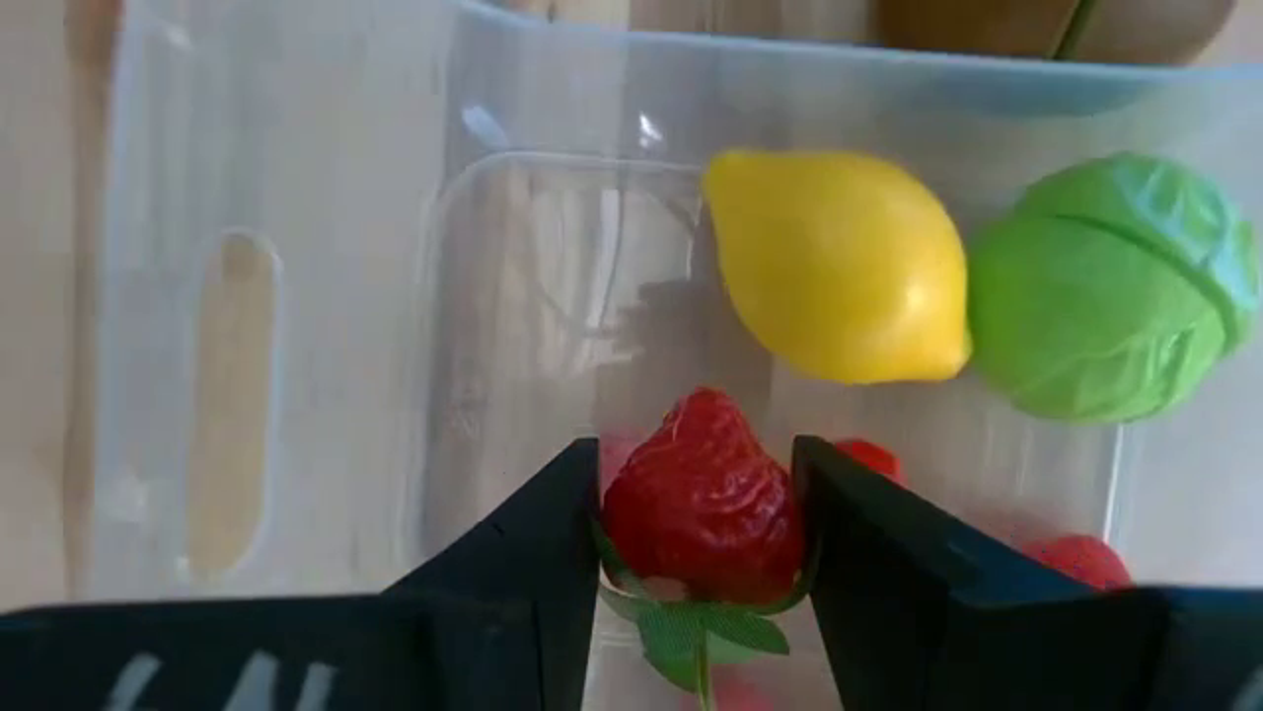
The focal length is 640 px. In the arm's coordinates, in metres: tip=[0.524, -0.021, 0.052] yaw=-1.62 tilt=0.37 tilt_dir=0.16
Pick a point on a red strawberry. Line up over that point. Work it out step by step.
Red strawberry: at (703, 518)
Spot straight below the gripper: (703, 467)
Gap right in the image ≈ -0.001 m
Gap up in the image ≈ -0.004 m
Image right, in the arm's axes = (cos(yaw), sin(yaw)) = (cos(-1.62), sin(-1.62)) = (-0.049, -0.999)
Image up, in the arm's axes = (-sin(yaw), cos(yaw)) = (0.999, -0.049)
Move = gap right × image right + gap up × image up = -0.001 × (-0.049, -0.999) + (-0.004) × (0.999, -0.049) = (-0.004, 0.001) m
New position = tip + move = (0.524, -0.021) + (-0.004, 0.001) = (0.520, -0.020) m
Distance to move = √((-0.004)² + 0.001²) = 0.004 m
Already lined up (within 0.02 m)? 0.004 < 0.02, so yes
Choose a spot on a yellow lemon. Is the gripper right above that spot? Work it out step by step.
Yellow lemon: at (839, 265)
Spot straight below the gripper: (703, 467)
Gap right in the image ≈ 0.025 m
Gap up in the image ≈ 0.035 m
Image right, in the arm's axes = (cos(yaw), sin(yaw)) = (cos(-1.62), sin(-1.62)) = (-0.049, -0.999)
Image up, in the arm's axes = (-sin(yaw), cos(yaw)) = (0.999, -0.049)
Move = gap right × image right + gap up × image up = 0.025 × (-0.049, -0.999) + 0.035 × (0.999, -0.049) = (0.034, -0.027) m
New position = tip + move = (0.524, -0.021) + (0.034, -0.027) = (0.558, -0.048) m
Distance to move = √(0.034² + (-0.027)²) = 0.043 m
Lined up (within 0.02 m)? 0.043 ≥ 0.02, so no
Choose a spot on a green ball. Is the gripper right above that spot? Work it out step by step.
Green ball: at (1106, 261)
Spot straight below the gripper: (703, 467)
Gap right in the image ≈ 0.070 m
Gap up in the image ≈ 0.036 m
Image right, in the arm's axes = (cos(yaw), sin(yaw)) = (cos(-1.62), sin(-1.62)) = (-0.049, -0.999)
Image up, in the arm's axes = (-sin(yaw), cos(yaw)) = (0.999, -0.049)
Move = gap right × image right + gap up × image up = 0.070 × (-0.049, -0.999) + 0.036 × (0.999, -0.049) = (0.033, -0.072) m
New position = tip + move = (0.524, -0.021) + (0.033, -0.072) = (0.557, -0.093) m
Distance to move = √(0.033² + (-0.072)²) = 0.079 m
Lined up (within 0.02 m)? 0.079 ≥ 0.02, so no
